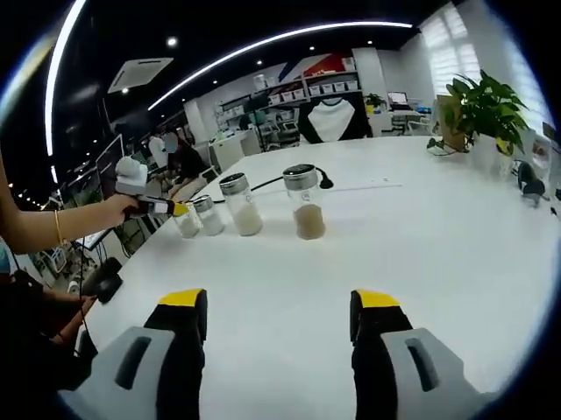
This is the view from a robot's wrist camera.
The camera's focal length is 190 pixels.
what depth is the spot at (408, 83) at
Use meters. 2.75 m.
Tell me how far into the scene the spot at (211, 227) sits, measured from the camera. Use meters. 0.41 m.
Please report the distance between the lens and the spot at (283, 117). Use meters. 4.60 m.
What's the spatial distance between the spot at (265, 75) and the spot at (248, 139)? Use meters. 2.24 m.
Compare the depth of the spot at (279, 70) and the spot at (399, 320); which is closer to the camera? The spot at (399, 320).
